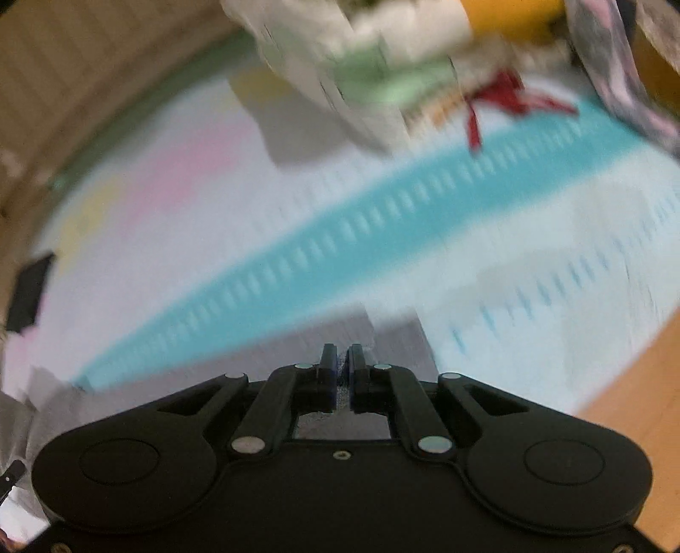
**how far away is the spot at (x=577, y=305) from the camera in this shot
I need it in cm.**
Approx. 21.1 cm.

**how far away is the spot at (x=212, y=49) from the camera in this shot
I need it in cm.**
Approx. 89.5 cm.

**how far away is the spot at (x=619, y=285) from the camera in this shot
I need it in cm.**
Approx. 20.3 cm.

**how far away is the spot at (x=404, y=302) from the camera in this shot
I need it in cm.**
Approx. 26.1 cm.

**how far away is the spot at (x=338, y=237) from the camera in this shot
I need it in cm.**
Approx. 31.3 cm.

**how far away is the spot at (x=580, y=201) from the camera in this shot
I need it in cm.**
Approx. 24.8 cm.

